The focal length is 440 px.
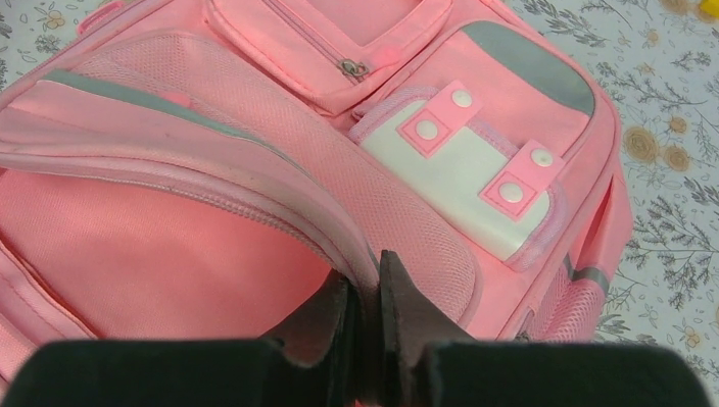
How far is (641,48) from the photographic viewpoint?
1.524 feet

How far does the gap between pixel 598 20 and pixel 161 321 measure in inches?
19.86

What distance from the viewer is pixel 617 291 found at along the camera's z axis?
14.96 inches

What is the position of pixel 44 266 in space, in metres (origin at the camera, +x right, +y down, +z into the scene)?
(-0.134, 0.027, 0.190)

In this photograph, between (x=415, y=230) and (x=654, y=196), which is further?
(x=654, y=196)

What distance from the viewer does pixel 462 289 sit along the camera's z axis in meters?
0.196

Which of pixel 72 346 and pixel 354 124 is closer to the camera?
pixel 72 346

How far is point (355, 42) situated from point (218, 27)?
84 millimetres

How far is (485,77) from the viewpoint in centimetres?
29.0

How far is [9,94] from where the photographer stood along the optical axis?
184mm

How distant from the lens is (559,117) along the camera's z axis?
28.8cm

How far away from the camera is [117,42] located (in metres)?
0.234

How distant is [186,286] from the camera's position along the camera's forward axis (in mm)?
198

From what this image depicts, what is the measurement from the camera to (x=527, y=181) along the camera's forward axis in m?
0.250

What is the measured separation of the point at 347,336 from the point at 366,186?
0.138 meters

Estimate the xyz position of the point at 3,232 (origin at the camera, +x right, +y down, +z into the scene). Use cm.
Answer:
(-15.3, 1.2, 19.2)

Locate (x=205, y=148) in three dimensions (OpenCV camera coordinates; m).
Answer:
(-0.045, -0.016, 0.130)

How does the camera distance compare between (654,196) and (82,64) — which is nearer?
(82,64)

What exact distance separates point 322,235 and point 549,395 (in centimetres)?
9.0

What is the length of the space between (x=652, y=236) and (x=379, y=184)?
0.325 meters

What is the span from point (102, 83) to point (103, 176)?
0.224ft

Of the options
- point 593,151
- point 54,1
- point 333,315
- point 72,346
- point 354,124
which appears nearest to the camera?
point 72,346

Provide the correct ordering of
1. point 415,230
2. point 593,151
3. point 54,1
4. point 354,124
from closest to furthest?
point 415,230, point 354,124, point 593,151, point 54,1
